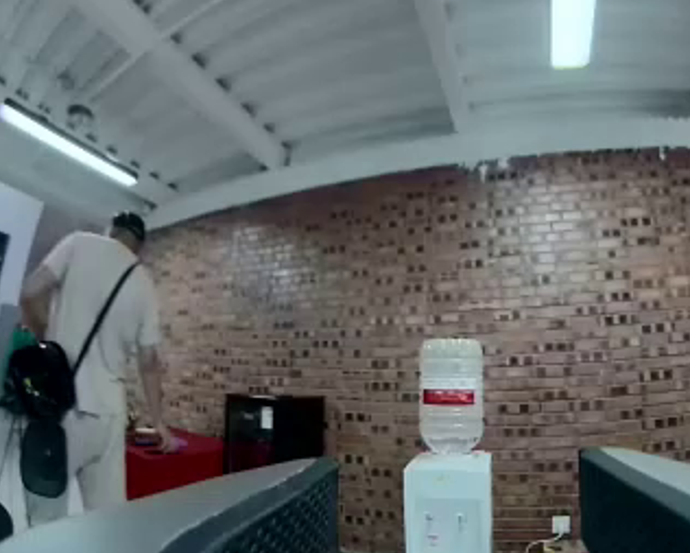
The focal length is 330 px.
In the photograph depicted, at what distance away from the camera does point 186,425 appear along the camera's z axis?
2.464 metres

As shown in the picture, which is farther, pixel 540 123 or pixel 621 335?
pixel 540 123

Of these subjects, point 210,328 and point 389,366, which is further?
point 210,328

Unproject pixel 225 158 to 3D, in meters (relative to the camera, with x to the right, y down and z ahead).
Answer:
(-1.068, -1.010, 2.946)

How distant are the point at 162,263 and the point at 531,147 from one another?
318.1cm

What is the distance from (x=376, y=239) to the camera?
206.5cm

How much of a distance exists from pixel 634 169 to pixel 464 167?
1068mm

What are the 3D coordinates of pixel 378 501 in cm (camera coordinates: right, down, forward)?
(11.0, 123.6, 161.9)

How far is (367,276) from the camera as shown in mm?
2017

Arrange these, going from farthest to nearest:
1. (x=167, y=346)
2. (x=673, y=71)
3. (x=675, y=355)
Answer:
(x=167, y=346) → (x=673, y=71) → (x=675, y=355)

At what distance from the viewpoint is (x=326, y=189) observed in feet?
7.832

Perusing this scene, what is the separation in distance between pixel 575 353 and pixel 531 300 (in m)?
0.361

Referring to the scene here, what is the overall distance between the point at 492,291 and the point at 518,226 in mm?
417

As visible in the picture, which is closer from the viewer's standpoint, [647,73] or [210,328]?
[647,73]

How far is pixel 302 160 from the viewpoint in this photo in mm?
2695

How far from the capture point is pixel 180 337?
2.716m

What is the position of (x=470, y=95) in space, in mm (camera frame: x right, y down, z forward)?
(752, -1232, 1941)

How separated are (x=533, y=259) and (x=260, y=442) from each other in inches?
67.05

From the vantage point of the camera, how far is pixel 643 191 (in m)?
1.334

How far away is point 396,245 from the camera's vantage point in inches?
78.16

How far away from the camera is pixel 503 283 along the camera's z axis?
1.606m

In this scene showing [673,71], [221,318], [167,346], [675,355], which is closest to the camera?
[675,355]

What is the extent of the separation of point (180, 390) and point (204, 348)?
0.417m
